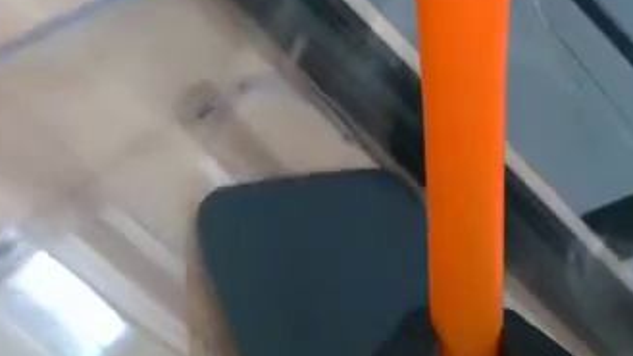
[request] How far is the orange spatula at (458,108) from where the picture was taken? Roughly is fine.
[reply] 9 centimetres
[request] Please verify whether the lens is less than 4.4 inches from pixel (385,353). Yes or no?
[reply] yes
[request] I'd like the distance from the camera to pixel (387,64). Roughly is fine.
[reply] 24 centimetres
